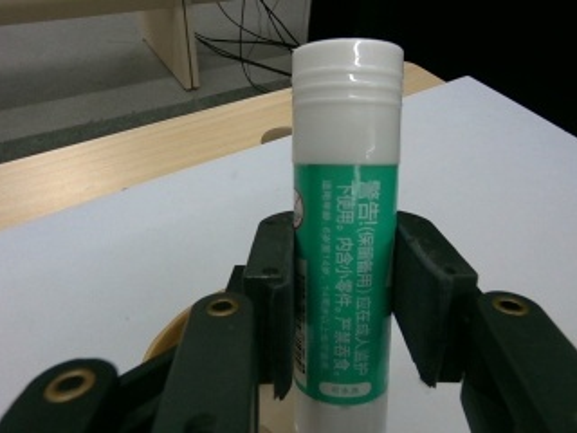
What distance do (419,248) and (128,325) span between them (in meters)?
0.187

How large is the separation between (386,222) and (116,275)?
7.95 inches

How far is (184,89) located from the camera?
168.9cm

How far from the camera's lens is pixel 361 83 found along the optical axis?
76mm

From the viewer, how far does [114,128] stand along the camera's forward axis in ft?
4.799

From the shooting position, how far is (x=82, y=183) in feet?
1.032

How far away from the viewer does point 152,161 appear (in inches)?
13.40

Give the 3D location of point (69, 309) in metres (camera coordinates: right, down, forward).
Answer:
(-0.120, 0.051, 0.221)

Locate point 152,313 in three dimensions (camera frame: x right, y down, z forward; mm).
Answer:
(-75, 54, 222)

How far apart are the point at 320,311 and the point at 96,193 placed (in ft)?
0.899

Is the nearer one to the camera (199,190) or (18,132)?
(199,190)

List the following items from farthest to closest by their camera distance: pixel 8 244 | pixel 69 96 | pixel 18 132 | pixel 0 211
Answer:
pixel 69 96
pixel 18 132
pixel 0 211
pixel 8 244

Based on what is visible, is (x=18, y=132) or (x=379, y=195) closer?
(x=379, y=195)

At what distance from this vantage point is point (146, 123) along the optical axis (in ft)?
4.919

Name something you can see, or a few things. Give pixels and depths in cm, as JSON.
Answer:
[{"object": "green-and-white plastic glue stick", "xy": [345, 217], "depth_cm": 8.0}]

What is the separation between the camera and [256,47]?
1948 mm

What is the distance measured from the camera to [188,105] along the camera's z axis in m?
1.607

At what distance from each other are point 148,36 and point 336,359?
2089 millimetres
